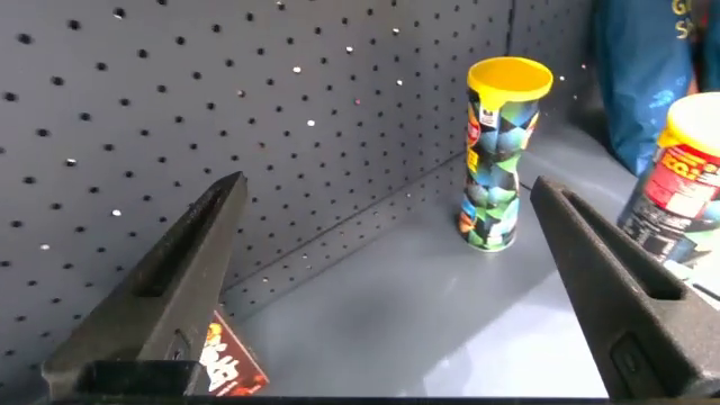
1. which of the spot at pixel column 471, row 352 and the spot at pixel column 32, row 189 does the camera see from farther away
spot at pixel column 471, row 352
2. Quick one: depth of the spot at pixel column 468, row 282, in m? Just the number.
0.410
3. I need the actual distance from the spot at pixel column 570, row 23 to the spot at pixel column 468, row 282, not the on-screen one. Answer in m. Just the number.
0.351
4. Need depth of the spot at pixel column 69, row 111 from the camera. Answer in m. Just the number.
0.226
5. Does the spot at pixel column 186, row 367 lie farther from the camera than the spot at pixel column 570, row 23?
No
6. Let me check the distance from the spot at pixel column 186, row 367 to the spot at pixel column 32, row 189. Answer in m. Just the number.
0.252
